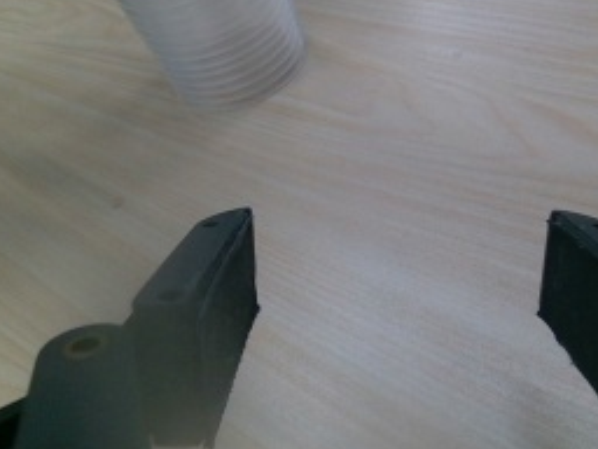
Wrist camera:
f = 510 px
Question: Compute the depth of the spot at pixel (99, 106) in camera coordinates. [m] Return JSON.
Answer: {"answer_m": 0.279}

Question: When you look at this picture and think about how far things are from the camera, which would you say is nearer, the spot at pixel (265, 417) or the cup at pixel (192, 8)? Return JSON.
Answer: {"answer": "spot at pixel (265, 417)"}

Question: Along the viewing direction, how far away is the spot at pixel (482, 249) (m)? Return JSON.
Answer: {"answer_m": 0.158}

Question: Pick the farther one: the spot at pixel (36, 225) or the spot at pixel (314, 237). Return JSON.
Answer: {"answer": "spot at pixel (36, 225)"}

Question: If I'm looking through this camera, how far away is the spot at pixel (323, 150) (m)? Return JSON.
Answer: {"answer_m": 0.206}

